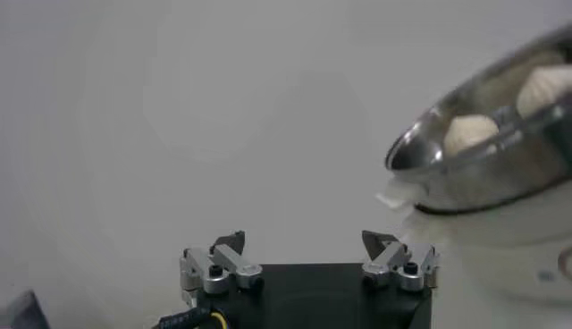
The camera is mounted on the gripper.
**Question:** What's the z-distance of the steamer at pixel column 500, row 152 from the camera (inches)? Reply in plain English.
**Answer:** The steamer at pixel column 500, row 152 sits 11.1in from the camera.

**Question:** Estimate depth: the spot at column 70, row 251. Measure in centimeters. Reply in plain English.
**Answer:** Looking through the camera, the spot at column 70, row 251 is about 72.6cm away.

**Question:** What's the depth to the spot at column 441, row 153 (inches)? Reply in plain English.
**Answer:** The z-distance from the camera to the spot at column 441, row 153 is 19.3in.

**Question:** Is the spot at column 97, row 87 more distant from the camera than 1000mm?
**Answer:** No.

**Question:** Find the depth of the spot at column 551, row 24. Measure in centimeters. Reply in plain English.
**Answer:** The range from the camera to the spot at column 551, row 24 is 64.6cm.

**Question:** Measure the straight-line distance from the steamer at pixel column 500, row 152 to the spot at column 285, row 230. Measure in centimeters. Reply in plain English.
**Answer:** A string stretched from the steamer at pixel column 500, row 152 to the spot at column 285, row 230 would measure 51.1cm.

